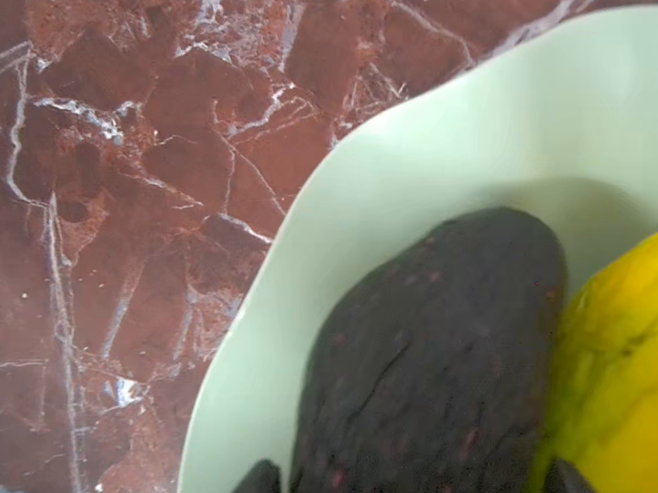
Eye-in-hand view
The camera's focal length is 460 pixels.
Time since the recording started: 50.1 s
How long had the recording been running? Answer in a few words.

50.1 seconds

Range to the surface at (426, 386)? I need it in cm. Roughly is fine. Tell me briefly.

Estimated at 8 cm.

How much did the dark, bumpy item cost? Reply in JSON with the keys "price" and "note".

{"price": null, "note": "The photo can't show what it cost."}

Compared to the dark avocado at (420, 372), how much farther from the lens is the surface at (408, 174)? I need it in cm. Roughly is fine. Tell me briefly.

Approximately 4 cm.

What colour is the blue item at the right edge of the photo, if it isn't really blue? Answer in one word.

Yellow

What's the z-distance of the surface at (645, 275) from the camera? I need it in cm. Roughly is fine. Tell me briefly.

The depth is 10 cm.

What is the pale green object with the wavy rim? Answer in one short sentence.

It is a bowl or a deep dish.

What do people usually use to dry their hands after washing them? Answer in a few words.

A towel

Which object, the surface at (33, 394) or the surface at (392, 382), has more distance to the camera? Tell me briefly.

The surface at (33, 394) is farther.

